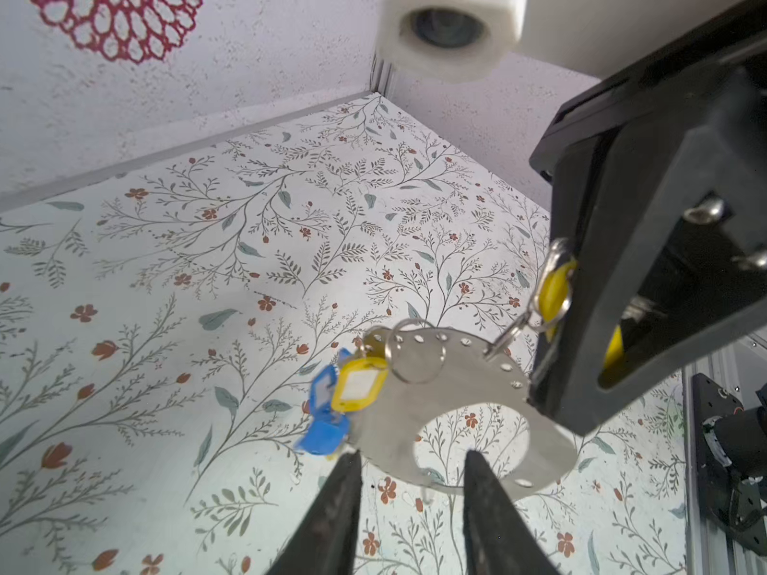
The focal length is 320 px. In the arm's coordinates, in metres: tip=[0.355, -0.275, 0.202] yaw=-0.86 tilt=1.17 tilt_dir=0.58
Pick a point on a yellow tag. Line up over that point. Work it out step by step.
Yellow tag: at (363, 374)
Where the gripper would land: (331, 531)
Offset right in the image ≈ -0.011 m, after correcting for the viewing angle (in raw pixels, the point is right of the landing spot)
Offset up in the image ≈ 0.041 m
Image right, in the arm's axes = (cos(yaw), sin(yaw)) = (cos(-0.86), sin(-0.86)) = (0.652, -0.758)
Image up, in the arm's axes = (-sin(yaw), cos(yaw)) = (0.758, 0.652)
Move = offset right × image right + offset up × image up = -0.011 × (0.652, -0.758) + 0.041 × (0.758, 0.652) = (0.024, 0.035) m
New position = tip + move = (0.355, -0.275) + (0.024, 0.035) = (0.379, -0.240) m
Length of the move = √(0.024² + 0.035²) = 0.042 m
Lined up already (within 0.02 m)? 0.042 ≥ 0.02, so no
